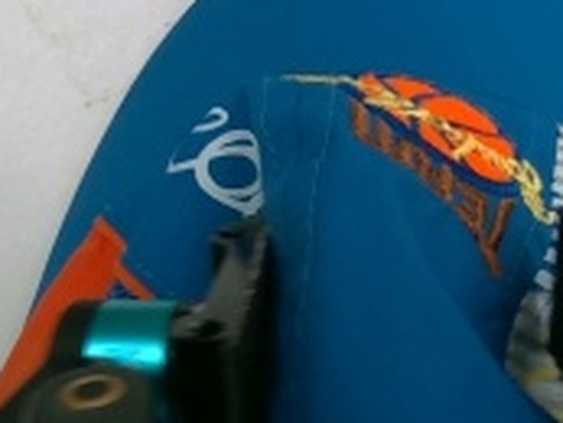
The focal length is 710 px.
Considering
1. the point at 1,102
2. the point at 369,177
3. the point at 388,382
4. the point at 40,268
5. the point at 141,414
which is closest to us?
the point at 141,414

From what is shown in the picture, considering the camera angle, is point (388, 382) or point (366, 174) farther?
point (366, 174)

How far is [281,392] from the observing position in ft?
0.30

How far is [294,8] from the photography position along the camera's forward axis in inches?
7.43

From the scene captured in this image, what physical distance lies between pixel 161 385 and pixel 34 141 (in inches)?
5.18

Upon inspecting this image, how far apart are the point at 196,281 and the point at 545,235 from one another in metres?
0.06

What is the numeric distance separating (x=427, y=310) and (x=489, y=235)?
0.03 meters

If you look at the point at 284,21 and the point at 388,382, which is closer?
the point at 388,382

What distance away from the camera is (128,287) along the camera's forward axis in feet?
0.39

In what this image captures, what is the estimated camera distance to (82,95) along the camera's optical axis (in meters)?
0.20

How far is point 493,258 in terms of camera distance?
115mm

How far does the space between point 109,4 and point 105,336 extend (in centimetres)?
15.4

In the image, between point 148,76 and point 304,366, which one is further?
point 148,76

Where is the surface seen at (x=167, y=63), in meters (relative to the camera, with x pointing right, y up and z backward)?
(-0.029, 0.039, -0.191)

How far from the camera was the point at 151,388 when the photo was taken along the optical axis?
68 mm

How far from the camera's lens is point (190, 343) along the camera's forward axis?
0.07 metres

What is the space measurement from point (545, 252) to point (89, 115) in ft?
0.41

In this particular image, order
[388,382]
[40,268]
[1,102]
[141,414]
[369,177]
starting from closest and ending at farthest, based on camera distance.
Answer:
[141,414] → [388,382] → [369,177] → [40,268] → [1,102]

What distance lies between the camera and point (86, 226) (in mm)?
171

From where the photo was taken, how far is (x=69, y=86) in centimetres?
19.8

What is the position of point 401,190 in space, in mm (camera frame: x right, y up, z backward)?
(19, 3, -113)

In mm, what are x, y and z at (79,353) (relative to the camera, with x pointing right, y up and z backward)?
(-21, -15, -76)

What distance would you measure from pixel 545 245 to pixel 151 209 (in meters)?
0.07
